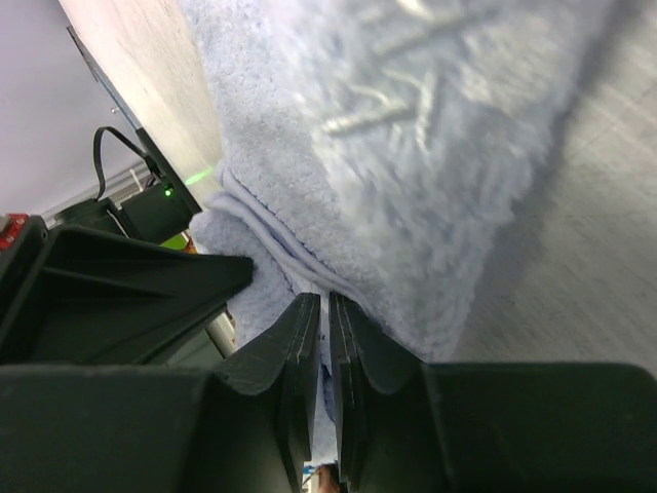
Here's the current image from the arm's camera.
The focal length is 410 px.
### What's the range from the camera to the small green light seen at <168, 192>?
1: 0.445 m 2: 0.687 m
1

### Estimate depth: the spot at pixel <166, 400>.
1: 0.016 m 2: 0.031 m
2

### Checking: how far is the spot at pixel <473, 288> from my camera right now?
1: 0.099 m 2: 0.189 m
1

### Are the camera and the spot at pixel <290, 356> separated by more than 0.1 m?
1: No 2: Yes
1

